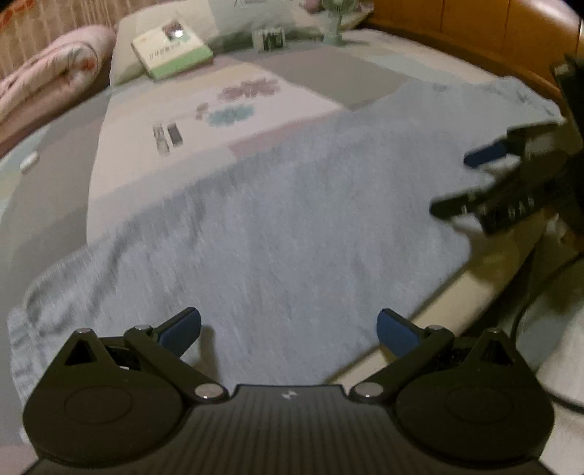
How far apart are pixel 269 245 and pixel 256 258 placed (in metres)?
0.01

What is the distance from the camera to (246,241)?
19.2cm

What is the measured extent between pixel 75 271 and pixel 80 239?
5.7 centimetres

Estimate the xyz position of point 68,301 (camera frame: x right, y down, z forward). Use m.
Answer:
(-0.171, 0.042, 0.157)

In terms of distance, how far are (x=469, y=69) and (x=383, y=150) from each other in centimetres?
69.1

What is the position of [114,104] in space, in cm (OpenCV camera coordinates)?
(-40.7, -33.2, 47.3)

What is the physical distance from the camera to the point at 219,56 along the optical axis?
61.8cm

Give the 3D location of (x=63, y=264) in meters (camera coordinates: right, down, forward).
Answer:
(-0.187, 0.014, 0.168)

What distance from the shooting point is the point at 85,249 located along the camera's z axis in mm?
182

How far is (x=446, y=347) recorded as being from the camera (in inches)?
3.09

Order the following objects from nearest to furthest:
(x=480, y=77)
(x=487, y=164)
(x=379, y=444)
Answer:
(x=379, y=444)
(x=487, y=164)
(x=480, y=77)

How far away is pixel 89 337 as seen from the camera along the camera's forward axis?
2.89 inches

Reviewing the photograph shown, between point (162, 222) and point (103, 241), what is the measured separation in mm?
55

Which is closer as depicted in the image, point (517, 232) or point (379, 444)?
point (379, 444)

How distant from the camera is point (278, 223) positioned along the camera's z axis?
20.1 centimetres

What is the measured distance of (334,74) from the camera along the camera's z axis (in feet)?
1.41

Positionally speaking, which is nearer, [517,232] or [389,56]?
[517,232]

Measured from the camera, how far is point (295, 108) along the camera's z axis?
33.9 centimetres

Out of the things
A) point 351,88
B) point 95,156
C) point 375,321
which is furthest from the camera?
point 351,88

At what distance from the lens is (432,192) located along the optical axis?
21.3cm

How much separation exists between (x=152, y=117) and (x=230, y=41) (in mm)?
443

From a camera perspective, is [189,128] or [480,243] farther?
[189,128]

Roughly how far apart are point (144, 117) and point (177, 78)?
0.22m
